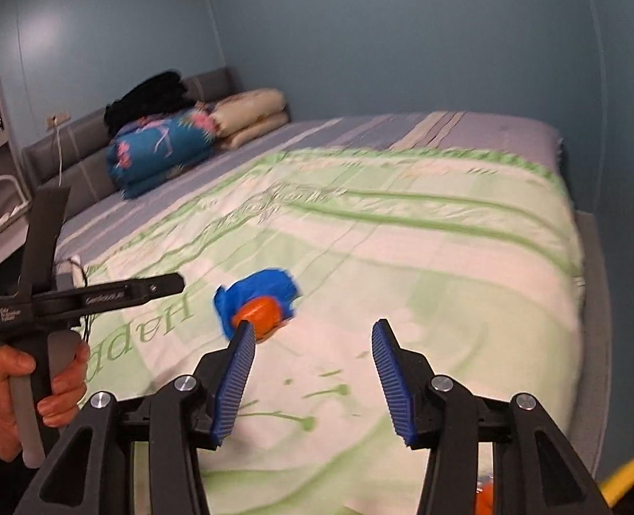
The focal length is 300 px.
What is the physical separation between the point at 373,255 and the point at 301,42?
1.882m

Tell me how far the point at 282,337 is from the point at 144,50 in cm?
244.3

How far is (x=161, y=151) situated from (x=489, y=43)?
1766mm

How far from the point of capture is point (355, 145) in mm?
1097

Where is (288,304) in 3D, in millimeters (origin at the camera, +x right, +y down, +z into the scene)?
(-36, 60, 370)

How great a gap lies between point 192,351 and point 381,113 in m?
1.722

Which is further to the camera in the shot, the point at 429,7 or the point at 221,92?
the point at 221,92

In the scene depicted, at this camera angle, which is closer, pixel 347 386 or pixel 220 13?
pixel 347 386

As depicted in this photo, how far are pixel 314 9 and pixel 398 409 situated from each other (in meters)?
2.090

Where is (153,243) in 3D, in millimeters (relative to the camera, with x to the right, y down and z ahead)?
(-424, -34, 686)

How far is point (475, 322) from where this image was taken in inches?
10.26

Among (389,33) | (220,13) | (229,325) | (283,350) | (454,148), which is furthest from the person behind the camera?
(220,13)

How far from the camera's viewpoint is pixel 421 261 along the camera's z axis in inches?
14.57

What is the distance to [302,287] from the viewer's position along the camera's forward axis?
0.409 metres

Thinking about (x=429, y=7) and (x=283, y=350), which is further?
(x=429, y=7)

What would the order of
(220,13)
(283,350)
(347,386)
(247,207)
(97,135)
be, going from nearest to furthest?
(347,386), (283,350), (247,207), (97,135), (220,13)

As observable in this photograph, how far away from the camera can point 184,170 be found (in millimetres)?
1524

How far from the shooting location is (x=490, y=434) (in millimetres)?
63

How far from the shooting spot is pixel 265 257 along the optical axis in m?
0.495

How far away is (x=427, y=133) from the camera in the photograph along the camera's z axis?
1.047 metres

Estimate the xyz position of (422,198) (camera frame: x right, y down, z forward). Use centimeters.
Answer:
(19.0, -10.6, 50.5)

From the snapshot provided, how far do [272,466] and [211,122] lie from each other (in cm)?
174.3

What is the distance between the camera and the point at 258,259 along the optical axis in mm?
495
